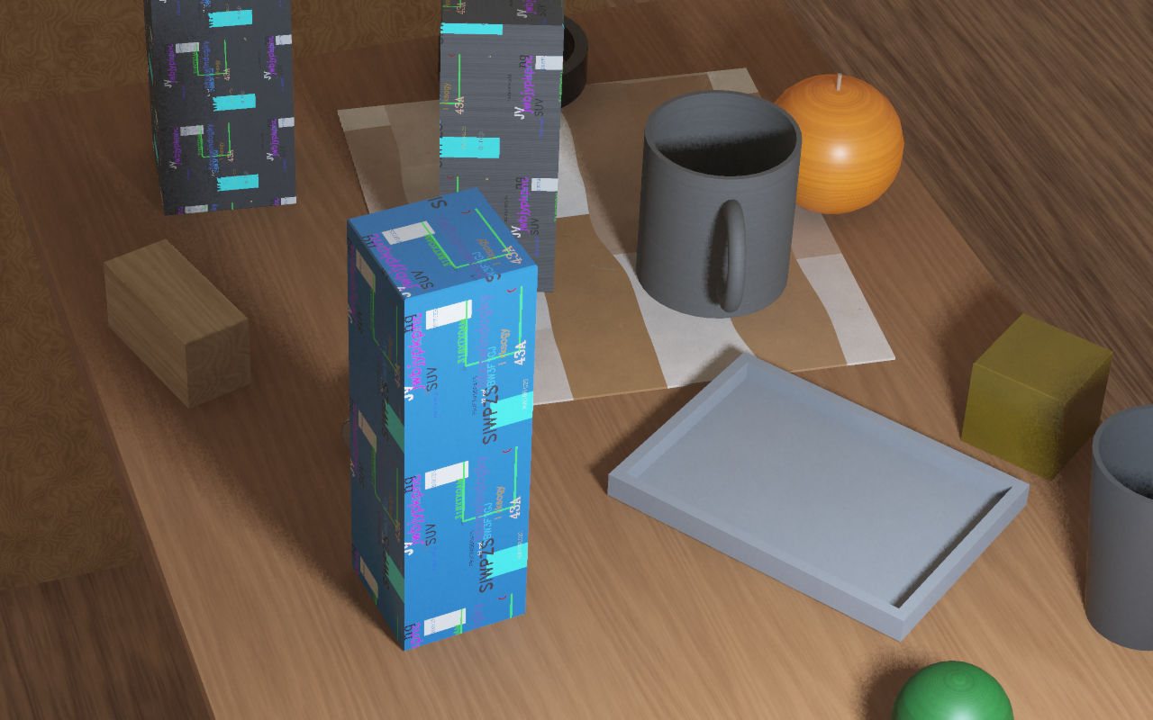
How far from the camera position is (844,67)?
3.085 m

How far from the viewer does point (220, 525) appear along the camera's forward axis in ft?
4.816

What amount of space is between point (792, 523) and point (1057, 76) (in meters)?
1.704

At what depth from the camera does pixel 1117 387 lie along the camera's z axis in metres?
2.681

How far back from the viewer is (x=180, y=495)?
1484 millimetres

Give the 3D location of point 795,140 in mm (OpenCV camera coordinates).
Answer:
(121, -121, 1591)

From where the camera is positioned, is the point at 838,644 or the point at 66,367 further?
the point at 66,367

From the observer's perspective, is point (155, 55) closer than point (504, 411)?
No

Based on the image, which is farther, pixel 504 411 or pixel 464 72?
pixel 464 72

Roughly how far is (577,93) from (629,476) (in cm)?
37.0

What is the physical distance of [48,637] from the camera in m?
2.375

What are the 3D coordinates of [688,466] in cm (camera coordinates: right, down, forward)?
(5.8, 5.6, 151.0)

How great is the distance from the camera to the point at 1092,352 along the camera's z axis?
151.7 centimetres

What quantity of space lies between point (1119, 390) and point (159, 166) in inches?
49.70

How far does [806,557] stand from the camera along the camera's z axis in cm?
145.9

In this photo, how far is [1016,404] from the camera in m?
1.504

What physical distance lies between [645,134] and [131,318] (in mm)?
296

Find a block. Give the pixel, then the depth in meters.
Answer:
[177, 323], 1.522 meters

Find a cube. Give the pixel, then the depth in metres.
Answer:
[1036,396], 1.493 metres
